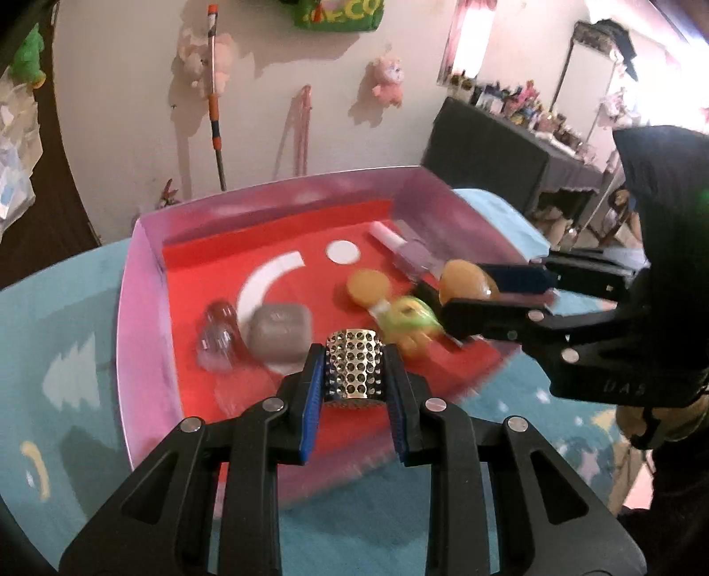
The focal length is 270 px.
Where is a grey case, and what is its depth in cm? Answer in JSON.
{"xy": [278, 330], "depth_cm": 18.9}
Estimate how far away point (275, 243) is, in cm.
26.6
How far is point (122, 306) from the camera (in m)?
0.126
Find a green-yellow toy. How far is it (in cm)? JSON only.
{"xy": [408, 319], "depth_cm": 19.3}
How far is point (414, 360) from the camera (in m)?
0.208
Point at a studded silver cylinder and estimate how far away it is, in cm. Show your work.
Location: (355, 370)
Edge pixels: (325, 365), (383, 366)
Apparent size = √((383 - 325)² + (366 - 365)²) = 58 px
Actual size ≈ 2.3 cm
Distance = focal length · actual size / apparent size = 270 · 2.3 / 58 = 10.7 cm
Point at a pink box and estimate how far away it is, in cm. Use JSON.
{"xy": [141, 319], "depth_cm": 14.9}
